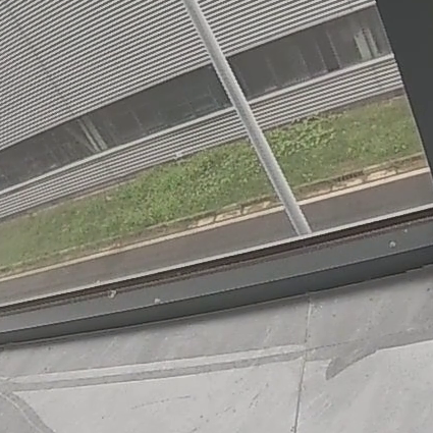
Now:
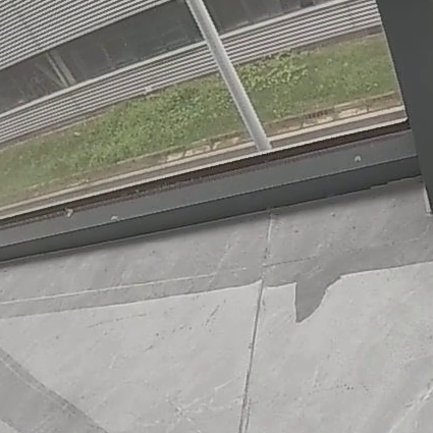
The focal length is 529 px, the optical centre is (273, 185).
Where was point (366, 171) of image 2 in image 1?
[401, 256]
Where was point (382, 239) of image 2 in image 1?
[419, 323]
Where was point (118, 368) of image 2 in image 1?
out of view
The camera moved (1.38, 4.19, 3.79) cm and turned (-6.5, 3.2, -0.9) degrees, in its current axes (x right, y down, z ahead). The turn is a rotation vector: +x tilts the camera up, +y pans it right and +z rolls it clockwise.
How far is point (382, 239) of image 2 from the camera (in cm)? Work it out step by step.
In image 1: (419, 323)
Lens distortion: too large to triangulate
Depth by eye ≈ 73.5 cm
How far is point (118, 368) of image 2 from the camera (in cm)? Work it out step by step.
In image 1: out of view, so can't triangulate
Depth by eye ≈ 73.9 cm
